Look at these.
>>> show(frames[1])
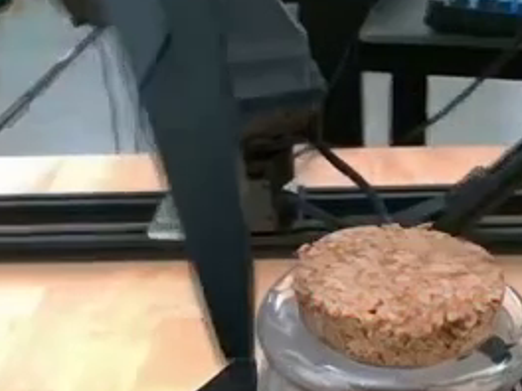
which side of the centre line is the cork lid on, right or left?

right

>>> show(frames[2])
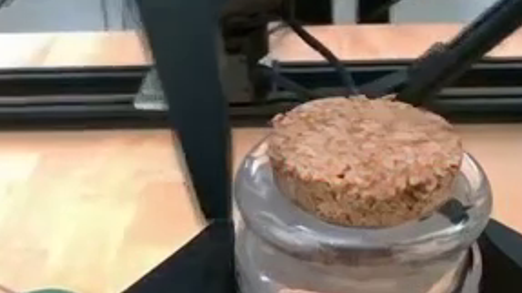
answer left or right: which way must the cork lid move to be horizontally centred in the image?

left

